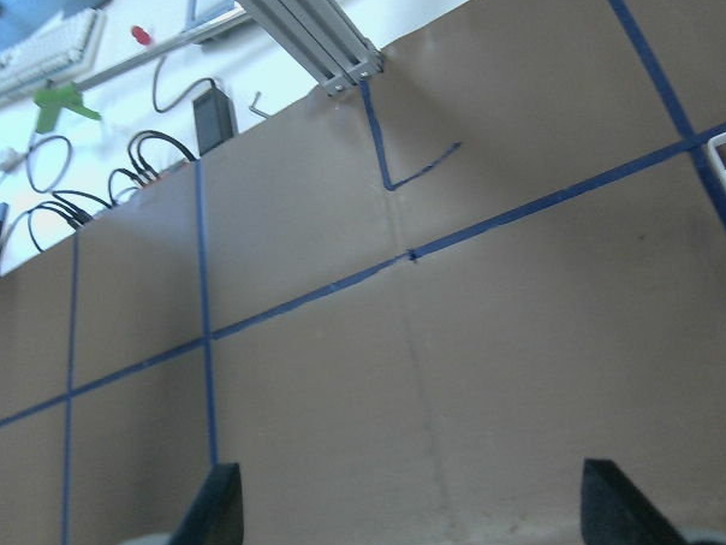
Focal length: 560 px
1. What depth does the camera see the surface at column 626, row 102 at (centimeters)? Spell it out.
forty-four centimetres
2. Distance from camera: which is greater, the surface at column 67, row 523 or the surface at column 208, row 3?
the surface at column 208, row 3
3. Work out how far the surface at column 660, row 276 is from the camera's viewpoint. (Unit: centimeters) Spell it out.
forty centimetres
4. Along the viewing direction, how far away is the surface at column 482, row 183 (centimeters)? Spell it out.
forty-nine centimetres
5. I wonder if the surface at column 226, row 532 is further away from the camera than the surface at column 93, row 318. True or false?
false
